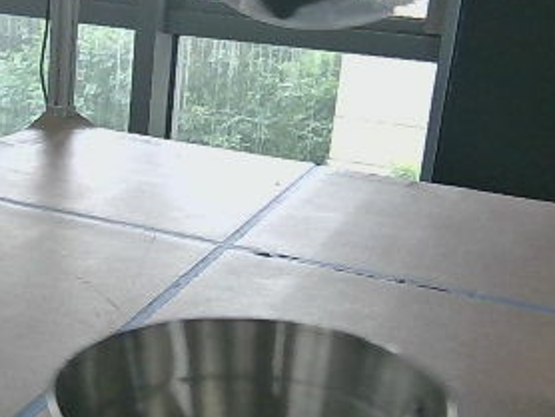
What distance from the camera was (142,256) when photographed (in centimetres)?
82.6

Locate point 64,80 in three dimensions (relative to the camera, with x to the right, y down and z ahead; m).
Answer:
(-0.301, -0.182, 1.294)

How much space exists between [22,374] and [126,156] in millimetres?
628

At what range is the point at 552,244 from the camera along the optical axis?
3.327 feet

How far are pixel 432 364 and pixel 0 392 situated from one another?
305 millimetres

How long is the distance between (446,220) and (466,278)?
0.190 m

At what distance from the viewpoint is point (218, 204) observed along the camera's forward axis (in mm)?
1019

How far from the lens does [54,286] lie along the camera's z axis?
0.732 meters

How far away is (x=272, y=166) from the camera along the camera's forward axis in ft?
3.988

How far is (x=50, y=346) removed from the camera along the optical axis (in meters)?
0.627

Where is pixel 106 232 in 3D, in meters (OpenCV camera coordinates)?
(-0.164, 0.023, 0.881)

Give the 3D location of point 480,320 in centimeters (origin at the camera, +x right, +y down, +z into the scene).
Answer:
(16.2, 9.0, 77.9)

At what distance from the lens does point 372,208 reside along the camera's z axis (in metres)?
1.075

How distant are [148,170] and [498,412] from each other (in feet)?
2.016

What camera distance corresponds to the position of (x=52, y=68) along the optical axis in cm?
129.2

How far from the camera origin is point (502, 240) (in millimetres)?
1009

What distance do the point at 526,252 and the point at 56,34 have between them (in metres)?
0.695
